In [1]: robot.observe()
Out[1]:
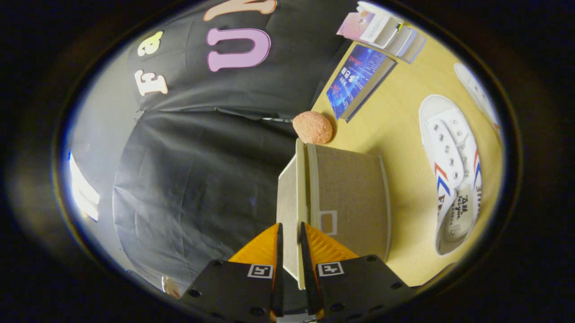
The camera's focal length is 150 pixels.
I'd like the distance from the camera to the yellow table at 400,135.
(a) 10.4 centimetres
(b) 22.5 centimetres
(b)

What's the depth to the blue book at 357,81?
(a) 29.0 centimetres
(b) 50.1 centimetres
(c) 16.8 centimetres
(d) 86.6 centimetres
(a)

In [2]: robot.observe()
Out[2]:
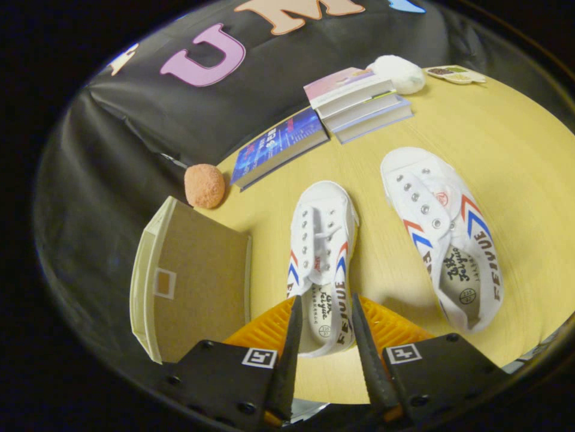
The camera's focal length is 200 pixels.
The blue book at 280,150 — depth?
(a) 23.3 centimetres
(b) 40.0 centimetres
(b)

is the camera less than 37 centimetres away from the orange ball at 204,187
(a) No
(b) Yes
(a)

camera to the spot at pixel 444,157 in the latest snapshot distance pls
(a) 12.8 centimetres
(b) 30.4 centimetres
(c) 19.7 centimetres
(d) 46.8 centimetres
(c)

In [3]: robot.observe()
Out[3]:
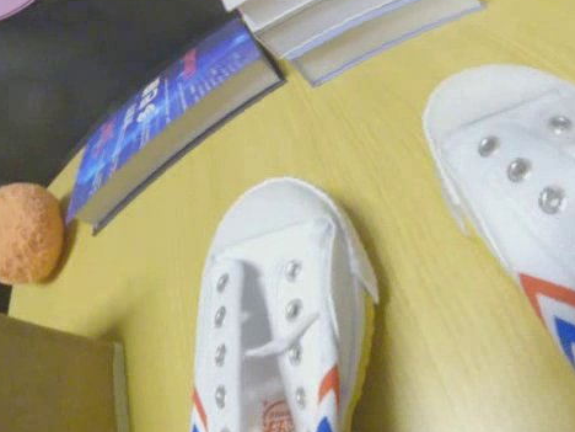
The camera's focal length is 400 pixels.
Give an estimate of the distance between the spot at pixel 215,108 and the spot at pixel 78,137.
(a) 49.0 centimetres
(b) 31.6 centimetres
(a)

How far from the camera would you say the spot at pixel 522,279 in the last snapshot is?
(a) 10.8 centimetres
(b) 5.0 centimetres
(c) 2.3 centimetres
(a)

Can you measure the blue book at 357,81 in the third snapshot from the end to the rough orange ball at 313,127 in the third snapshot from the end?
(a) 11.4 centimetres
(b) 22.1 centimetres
(b)

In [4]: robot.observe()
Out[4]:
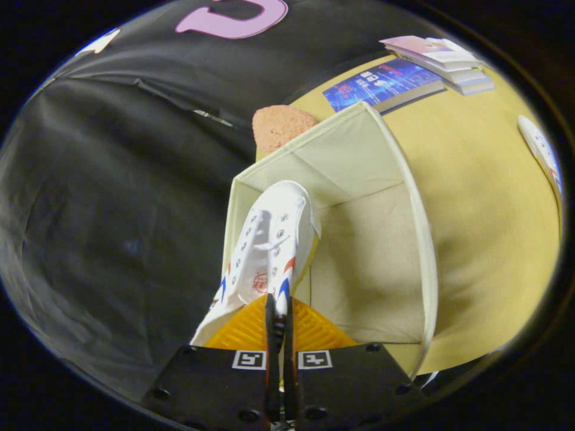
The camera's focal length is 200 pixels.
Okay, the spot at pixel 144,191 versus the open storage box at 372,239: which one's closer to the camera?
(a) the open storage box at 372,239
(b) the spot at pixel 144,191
(a)

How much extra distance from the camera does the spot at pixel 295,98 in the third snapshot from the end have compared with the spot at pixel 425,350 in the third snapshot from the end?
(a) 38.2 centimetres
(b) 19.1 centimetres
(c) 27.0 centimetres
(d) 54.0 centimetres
(d)

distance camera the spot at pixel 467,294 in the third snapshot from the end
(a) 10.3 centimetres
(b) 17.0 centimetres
(a)

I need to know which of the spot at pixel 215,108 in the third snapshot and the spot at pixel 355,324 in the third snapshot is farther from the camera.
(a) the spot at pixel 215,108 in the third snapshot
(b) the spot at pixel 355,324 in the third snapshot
(a)

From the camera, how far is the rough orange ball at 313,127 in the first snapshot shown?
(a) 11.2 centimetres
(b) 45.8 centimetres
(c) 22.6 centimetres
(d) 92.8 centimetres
(b)

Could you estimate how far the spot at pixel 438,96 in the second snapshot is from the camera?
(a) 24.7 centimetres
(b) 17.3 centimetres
(a)

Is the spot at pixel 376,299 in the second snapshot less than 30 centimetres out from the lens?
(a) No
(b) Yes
(b)

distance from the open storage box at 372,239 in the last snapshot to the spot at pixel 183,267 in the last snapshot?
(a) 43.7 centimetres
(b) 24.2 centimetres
(a)

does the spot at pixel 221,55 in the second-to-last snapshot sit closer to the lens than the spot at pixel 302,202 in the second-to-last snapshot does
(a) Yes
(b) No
(b)

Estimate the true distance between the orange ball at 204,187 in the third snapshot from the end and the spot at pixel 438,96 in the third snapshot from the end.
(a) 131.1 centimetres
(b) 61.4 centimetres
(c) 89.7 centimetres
(b)

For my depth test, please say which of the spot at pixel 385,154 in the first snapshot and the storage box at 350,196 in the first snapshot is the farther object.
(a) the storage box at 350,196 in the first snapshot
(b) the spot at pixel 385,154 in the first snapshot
(b)

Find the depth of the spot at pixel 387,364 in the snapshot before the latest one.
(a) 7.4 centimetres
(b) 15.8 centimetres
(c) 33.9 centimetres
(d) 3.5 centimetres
(b)

